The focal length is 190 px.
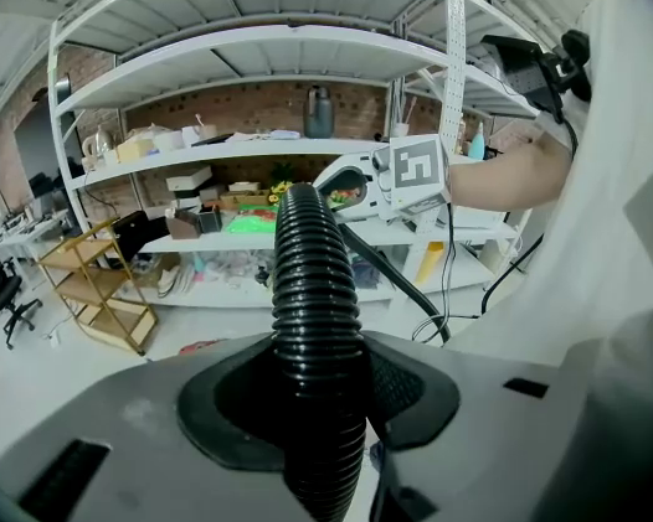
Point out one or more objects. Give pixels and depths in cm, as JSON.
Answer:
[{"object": "black vacuum hose", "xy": [312, 284], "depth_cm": 9.4}]

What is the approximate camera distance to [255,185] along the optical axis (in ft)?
3.752

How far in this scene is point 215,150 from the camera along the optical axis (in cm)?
55.5

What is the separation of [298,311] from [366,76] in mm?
1412

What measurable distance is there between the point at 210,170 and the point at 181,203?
1.004 feet

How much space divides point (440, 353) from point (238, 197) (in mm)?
1199

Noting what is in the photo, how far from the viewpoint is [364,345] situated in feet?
0.317

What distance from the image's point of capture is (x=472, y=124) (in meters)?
1.151

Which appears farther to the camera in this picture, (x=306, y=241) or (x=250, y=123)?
(x=250, y=123)

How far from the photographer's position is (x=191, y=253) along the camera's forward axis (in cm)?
127.5

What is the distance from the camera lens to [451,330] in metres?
1.190

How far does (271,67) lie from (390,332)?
1.758m

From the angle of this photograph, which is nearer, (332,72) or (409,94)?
(332,72)

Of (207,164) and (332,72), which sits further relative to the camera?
(207,164)

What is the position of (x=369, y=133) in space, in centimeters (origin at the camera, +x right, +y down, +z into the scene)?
(31.9, -90.2, 114.6)

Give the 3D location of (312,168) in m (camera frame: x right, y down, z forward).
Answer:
(-0.098, -0.672, 1.250)

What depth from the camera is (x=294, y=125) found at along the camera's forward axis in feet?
3.458

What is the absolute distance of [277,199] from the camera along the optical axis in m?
0.984
